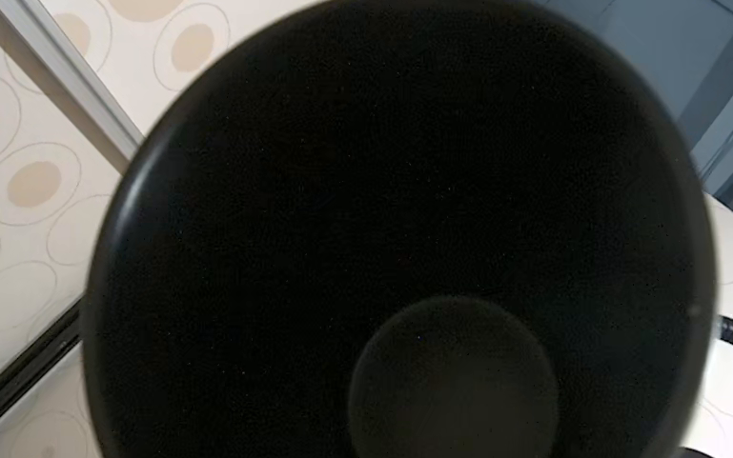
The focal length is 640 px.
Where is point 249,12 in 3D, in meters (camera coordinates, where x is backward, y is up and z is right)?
(-0.778, 0.235, -0.139)

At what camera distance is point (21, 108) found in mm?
631

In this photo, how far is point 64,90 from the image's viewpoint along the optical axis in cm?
65.3

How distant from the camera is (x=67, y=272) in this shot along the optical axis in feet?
2.675

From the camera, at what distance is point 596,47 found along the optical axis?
75mm

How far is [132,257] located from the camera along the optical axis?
0.084 m

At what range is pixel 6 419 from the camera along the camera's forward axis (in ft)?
2.736

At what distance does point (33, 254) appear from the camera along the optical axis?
0.757 m

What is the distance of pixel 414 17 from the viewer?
0.085 metres

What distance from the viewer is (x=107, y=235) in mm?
82
